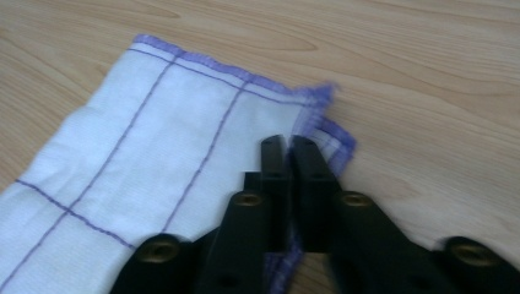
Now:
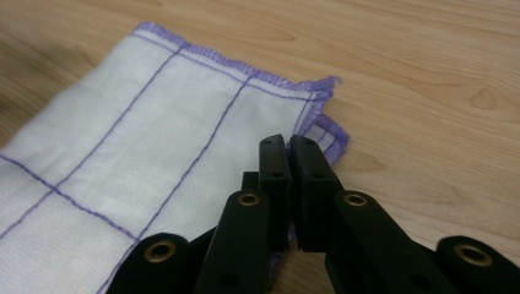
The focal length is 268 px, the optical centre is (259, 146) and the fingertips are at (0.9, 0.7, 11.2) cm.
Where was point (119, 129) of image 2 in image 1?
[124, 146]
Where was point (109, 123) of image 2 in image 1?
[114, 141]
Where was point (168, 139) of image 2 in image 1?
[171, 153]
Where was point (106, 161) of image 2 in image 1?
[113, 179]
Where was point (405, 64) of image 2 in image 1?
[441, 72]
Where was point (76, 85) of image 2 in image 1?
[81, 105]
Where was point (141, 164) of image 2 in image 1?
[146, 180]
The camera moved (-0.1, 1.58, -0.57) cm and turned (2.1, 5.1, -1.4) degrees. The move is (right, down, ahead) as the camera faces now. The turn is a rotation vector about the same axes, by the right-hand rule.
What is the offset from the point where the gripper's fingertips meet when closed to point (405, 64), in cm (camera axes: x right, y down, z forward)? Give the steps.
In image 1: (441, 72)
Lens distortion: small
Without the rotation = (441, 72) rotated by (-2.1, -5.1, 1.4) degrees = (408, 90)
Disparity in y = 90 - 64 = 26 px
Pixels from centre = 90 - 146 = -56 px
Depth = (focal length * move down - pixels from centre * move ahead) / disparity = (268 * 1.58 - (-56) * (-0.57)) / 26 = (423.44 - 31.92) / 26 = 391.52 / 26 = 15.1 cm
Right of the camera = (x - centre x) * depth / focal length = (405 - 259) * 15.1 / 268 = 8.2 cm
Down from the camera = (y - centre y) * depth / focal length = (64 - 146) * 15.1 / 268 = -4.6 cm
From the fingertips = (right, down, depth) - fingertips = (8.2, -4.6, 15.1) - (0.9, 0.7, 11.2) = (7.3, -5.3, 3.9) cm
Between the fingers? no
